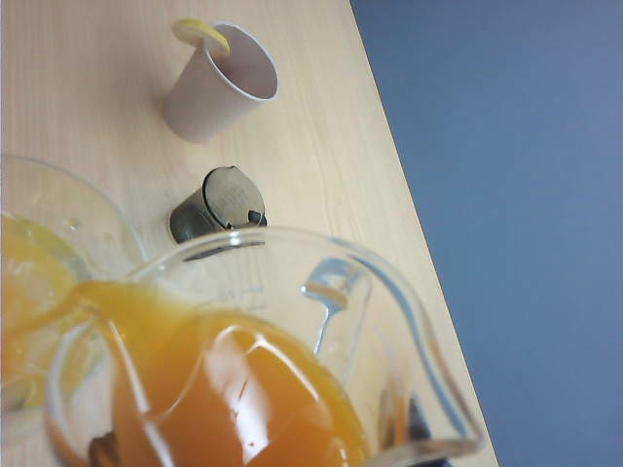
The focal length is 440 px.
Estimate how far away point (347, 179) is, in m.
0.593
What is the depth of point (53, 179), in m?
0.320
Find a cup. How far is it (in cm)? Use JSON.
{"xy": [215, 89], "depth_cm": 36.1}
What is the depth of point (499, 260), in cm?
60.5
